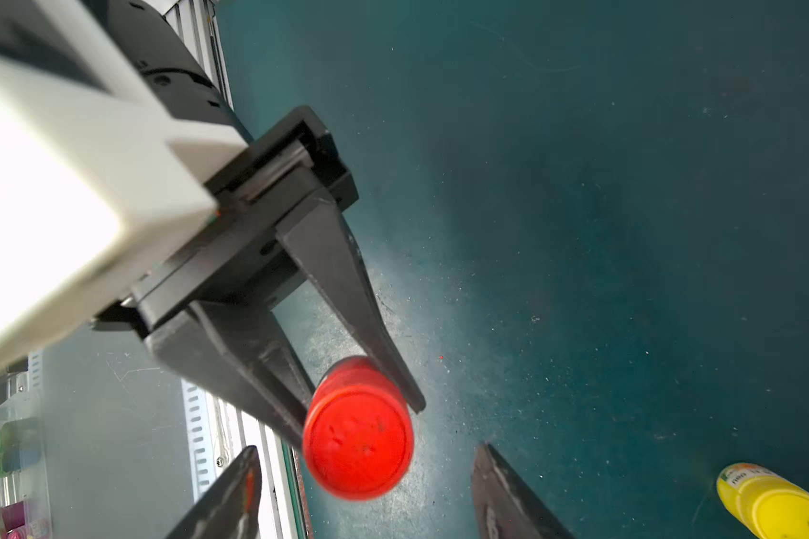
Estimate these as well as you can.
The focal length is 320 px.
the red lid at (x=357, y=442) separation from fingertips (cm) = 1
